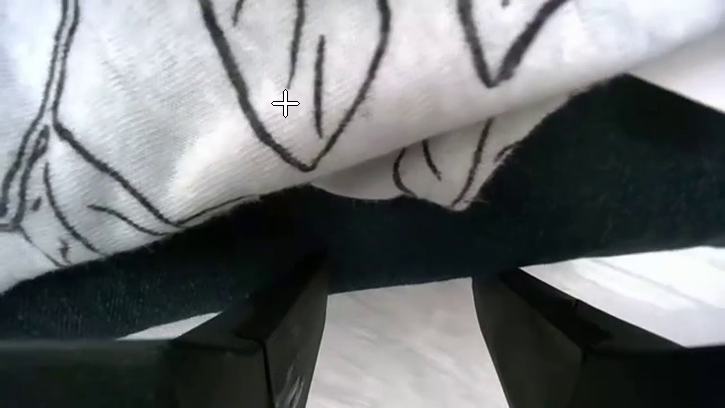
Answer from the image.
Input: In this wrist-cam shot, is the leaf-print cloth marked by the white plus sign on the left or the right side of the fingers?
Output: left
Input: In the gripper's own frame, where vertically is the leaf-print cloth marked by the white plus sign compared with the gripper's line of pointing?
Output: up by 5.0 centimetres
